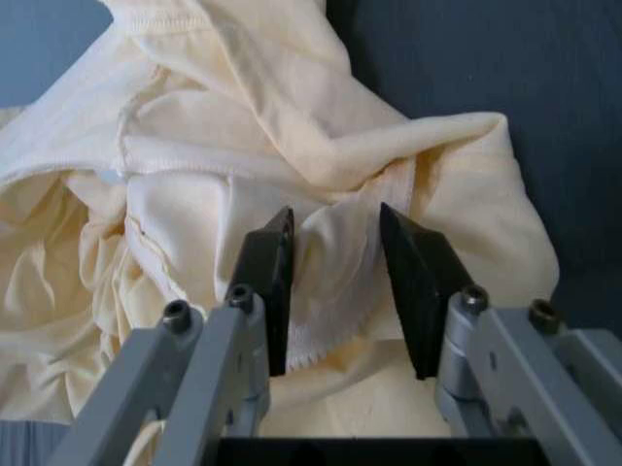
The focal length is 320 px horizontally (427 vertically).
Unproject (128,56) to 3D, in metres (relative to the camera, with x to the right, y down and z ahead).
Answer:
(-0.113, -0.085, 0.197)

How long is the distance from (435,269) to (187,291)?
10.3cm

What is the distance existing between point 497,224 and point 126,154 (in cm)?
18.5

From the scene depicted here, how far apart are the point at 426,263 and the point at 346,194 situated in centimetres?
5.9

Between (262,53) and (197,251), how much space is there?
0.269 feet

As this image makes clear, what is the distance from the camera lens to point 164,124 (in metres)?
0.176

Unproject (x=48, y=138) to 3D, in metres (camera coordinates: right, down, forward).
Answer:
(-0.165, -0.046, 0.198)

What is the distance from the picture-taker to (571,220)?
0.432ft

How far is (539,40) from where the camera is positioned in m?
0.145

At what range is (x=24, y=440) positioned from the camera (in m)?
0.468

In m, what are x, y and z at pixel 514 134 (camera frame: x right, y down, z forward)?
(0.096, -0.035, 0.145)

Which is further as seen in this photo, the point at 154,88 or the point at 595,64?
the point at 154,88

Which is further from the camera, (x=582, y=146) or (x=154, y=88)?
(x=154, y=88)

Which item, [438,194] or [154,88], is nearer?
[438,194]

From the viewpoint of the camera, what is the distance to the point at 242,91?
0.169m

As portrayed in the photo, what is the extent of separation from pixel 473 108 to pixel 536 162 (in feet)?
0.114

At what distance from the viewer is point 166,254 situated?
0.469 ft

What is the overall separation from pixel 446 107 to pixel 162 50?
15.9 cm

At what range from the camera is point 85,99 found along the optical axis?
0.649 feet

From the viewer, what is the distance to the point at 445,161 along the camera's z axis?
0.143 metres

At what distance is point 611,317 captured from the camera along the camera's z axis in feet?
0.411
